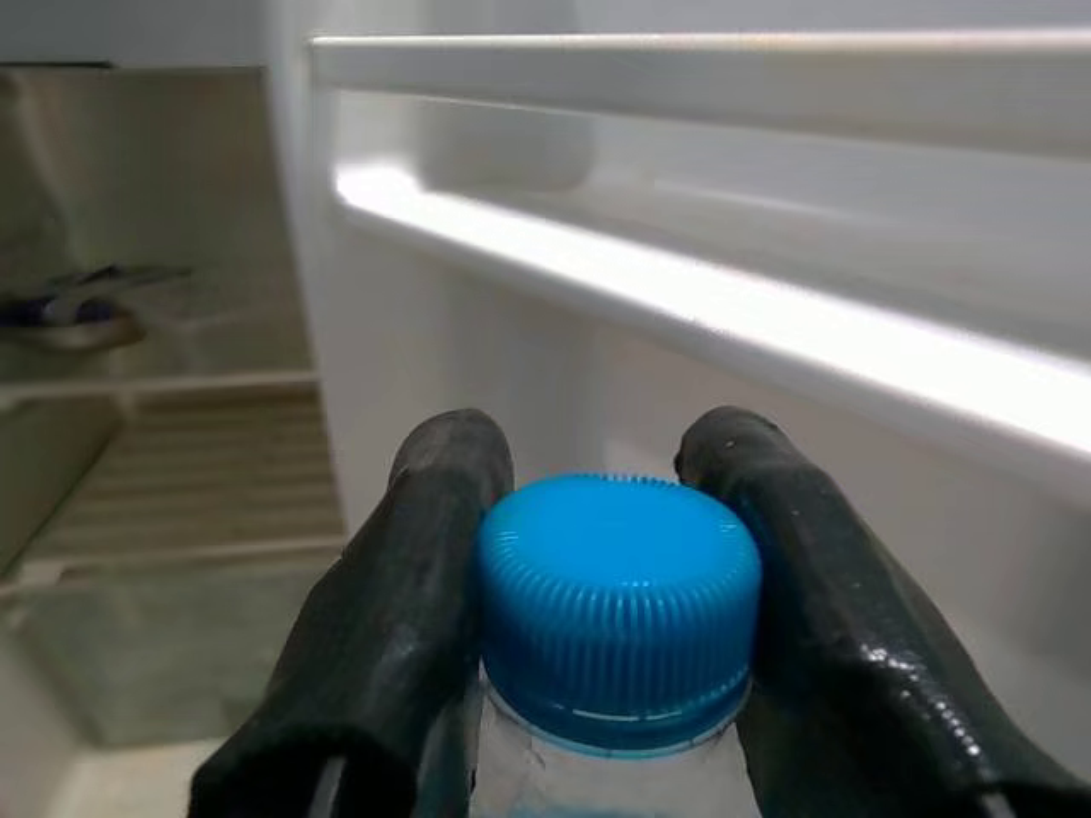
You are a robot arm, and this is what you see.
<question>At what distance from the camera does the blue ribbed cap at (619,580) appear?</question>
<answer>Roughly 2.4 inches from the viewpoint.</answer>
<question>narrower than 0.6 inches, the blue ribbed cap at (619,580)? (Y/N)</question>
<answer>N</answer>
